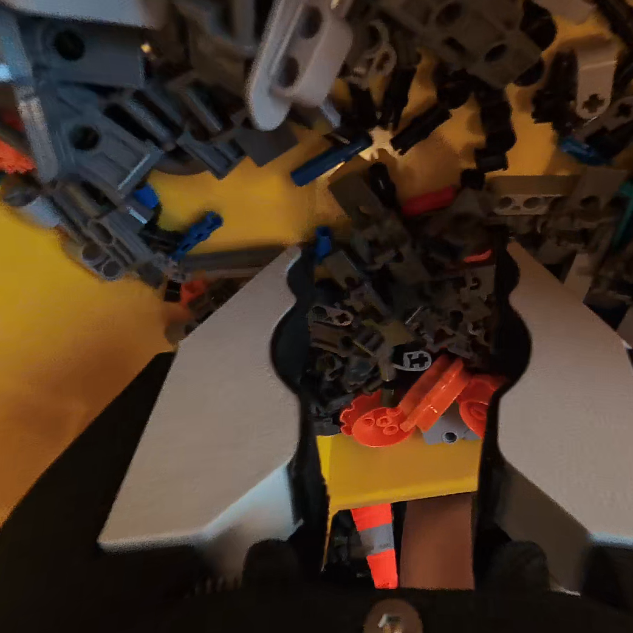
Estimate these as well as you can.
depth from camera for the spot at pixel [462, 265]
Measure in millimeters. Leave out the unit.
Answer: 147
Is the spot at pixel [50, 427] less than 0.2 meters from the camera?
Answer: yes
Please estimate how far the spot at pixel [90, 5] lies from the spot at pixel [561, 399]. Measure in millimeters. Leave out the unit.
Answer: 93
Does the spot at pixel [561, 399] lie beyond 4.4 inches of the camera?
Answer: no
